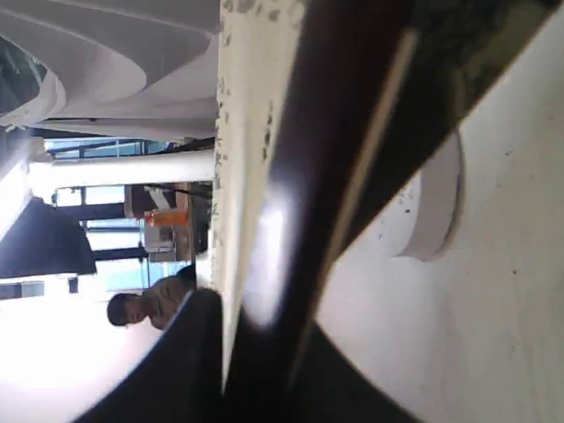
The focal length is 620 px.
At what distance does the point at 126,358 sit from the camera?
387.2 centimetres

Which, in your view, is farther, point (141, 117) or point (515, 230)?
point (141, 117)

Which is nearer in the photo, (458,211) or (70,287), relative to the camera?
(458,211)

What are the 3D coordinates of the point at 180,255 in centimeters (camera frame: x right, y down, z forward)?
(-57.4, 24.9, 353.1)

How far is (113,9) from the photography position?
6.946 ft

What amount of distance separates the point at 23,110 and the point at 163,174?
2769 millimetres

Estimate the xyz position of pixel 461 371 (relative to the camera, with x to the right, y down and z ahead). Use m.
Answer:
(0.136, 0.122, 0.495)

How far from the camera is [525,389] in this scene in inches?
16.29

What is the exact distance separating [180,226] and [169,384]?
11.242ft

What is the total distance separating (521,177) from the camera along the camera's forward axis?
1.310 feet

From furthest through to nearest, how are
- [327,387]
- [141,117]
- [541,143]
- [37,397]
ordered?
[37,397] → [141,117] → [541,143] → [327,387]

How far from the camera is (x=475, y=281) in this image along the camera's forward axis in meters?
0.463

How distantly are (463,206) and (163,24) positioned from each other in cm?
196.8

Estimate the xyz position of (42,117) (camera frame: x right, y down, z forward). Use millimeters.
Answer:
(-1160, -454, 2967)

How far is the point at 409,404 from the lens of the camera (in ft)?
1.954

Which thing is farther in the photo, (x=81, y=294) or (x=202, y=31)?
(x=81, y=294)

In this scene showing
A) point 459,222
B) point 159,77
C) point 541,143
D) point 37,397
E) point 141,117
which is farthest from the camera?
point 37,397

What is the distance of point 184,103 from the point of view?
2921 millimetres

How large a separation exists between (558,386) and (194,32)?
2.153 m

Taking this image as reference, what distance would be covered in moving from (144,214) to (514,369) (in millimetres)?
3191

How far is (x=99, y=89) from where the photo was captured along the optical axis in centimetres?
267.4

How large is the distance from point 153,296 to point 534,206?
3.369m

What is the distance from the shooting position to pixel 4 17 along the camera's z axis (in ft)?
6.863
